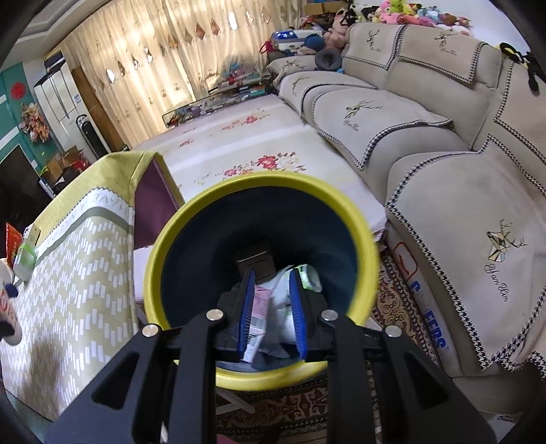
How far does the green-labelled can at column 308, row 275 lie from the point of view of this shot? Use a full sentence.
The camera's distance to the green-labelled can at column 308, row 275 comes out to 30.7 centimeters.
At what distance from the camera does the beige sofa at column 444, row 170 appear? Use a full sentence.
In camera coordinates, the beige sofa at column 444, row 170 has a depth of 44.5 centimeters.
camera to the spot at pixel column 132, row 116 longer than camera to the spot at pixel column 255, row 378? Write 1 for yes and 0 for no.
1
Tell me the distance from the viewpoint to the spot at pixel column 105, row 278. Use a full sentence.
Measured from the camera, the spot at pixel column 105, row 278 is 17.0 centimeters away.
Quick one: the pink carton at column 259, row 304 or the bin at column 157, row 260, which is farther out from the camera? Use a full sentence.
Between the bin at column 157, row 260 and the pink carton at column 259, row 304, the greater distance from the camera belongs to the pink carton.
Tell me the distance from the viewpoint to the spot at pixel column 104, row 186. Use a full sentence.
The range from the camera to the spot at pixel column 104, row 186 is 26.0 centimeters.
